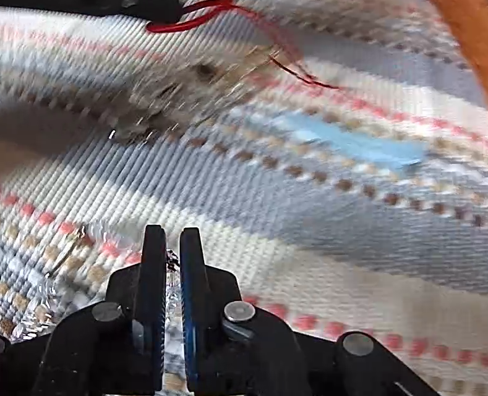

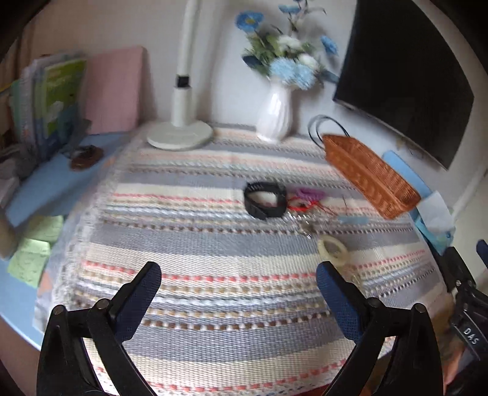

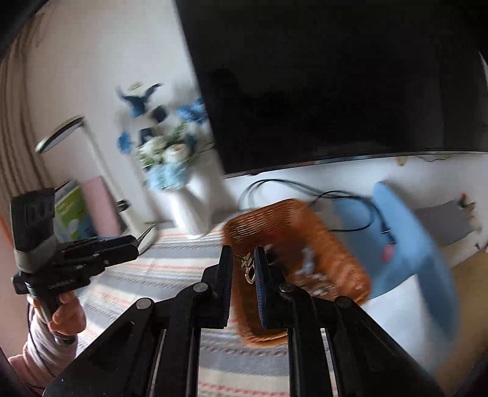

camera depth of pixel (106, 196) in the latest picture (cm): 58
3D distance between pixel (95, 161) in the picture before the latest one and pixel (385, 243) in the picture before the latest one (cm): 62
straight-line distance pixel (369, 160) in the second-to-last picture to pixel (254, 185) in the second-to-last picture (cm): 41
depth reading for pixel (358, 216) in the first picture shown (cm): 18
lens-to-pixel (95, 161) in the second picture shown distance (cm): 31
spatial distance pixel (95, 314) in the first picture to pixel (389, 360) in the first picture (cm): 6
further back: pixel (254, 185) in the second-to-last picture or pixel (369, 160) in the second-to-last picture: pixel (369, 160) in the second-to-last picture
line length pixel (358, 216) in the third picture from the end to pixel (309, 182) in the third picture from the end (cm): 3
